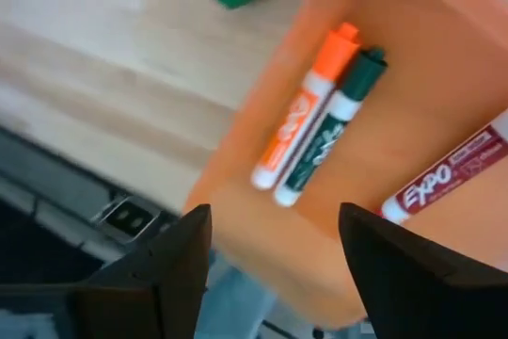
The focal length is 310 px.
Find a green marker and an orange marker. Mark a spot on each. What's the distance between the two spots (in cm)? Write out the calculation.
Green marker: pixel (344, 104), depth ~ 17.0 cm
Orange marker: pixel (341, 45), depth ~ 16.0 cm
Offset across the image ~ 2.9 cm
Depth offset = 17.0 - 16.0 = 1.0 cm
Total distance = sqrt(offset across the image**2 + depth offset**2) = sqrt(2.9**2 + 1.0**2) = 3.1 cm
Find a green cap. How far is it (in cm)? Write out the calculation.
Location: (370, 66)
Edge pixels: (346, 96), (380, 49)
Span in pixels = sqrt((380 - 346)**2 + (96 - 49)**2) = 58 px
Physical span ~ 2.9 cm
Depth = focal length * physical span / span in pixels = 310 * 2.9 / 58 = 15.5 cm
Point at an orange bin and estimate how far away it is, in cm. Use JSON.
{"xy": [470, 55], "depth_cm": 14.7}
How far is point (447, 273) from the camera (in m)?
0.060
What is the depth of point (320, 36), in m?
0.172
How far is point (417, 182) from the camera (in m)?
0.178
